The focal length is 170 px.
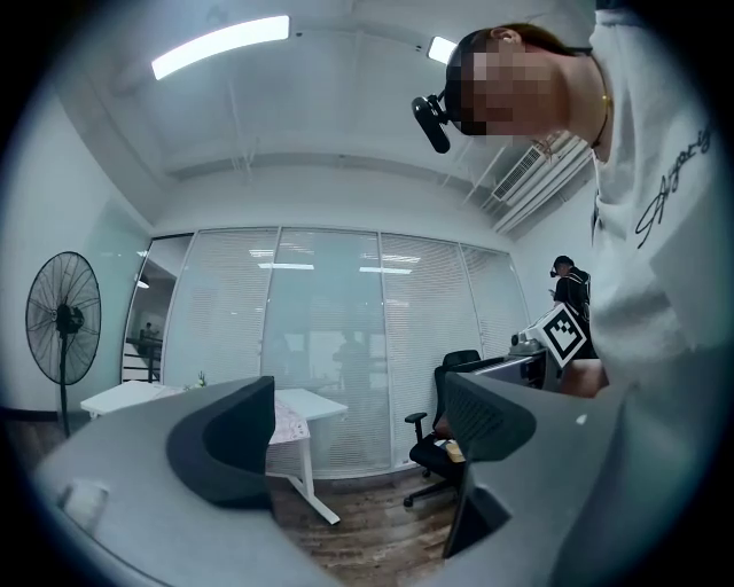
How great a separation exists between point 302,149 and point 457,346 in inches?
116.56

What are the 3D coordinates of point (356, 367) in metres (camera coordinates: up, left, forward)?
(-0.644, 0.099, 1.416)

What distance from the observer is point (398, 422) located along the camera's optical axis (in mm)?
1314

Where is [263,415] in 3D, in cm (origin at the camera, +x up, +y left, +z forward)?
(-6.0, 5.0, 6.6)

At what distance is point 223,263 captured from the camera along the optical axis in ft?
4.91

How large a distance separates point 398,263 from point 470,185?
2208 millimetres

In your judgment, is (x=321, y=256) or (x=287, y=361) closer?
(x=287, y=361)

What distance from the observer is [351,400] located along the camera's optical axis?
1314 mm

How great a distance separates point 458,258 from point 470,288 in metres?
0.42

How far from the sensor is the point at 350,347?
146.2cm

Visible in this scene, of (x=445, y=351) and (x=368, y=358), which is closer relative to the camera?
(x=368, y=358)

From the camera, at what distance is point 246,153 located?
1538mm

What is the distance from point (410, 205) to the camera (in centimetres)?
218.5

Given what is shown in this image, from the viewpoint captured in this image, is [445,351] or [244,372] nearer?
[244,372]

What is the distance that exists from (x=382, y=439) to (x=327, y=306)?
129.3 centimetres

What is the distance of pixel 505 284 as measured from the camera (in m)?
2.11

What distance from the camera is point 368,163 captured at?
2.21m

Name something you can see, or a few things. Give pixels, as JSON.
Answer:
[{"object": "office chair", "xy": [428, 454]}]
